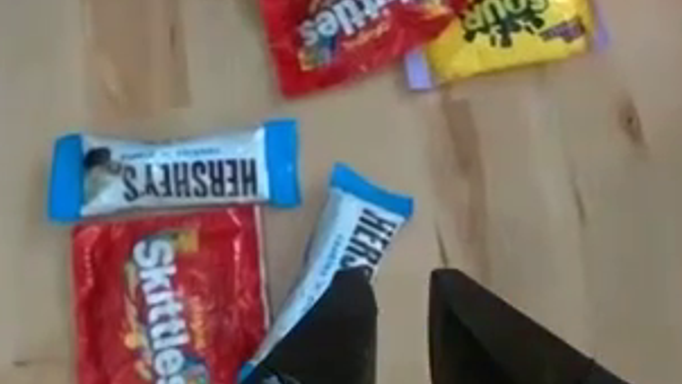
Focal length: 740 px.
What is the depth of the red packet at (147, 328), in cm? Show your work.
Real span ≈ 7.0 cm
Opposite edges: (77, 332), (265, 324)
Span in the image = √((265 − 77)² + (332 − 324)²) = 188 px
Depth = focal length × real span / span in the image = 740 × 7.0 / 188 = 27.6 cm
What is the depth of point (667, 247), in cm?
27.5
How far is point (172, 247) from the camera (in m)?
0.274
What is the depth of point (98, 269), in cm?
27.4
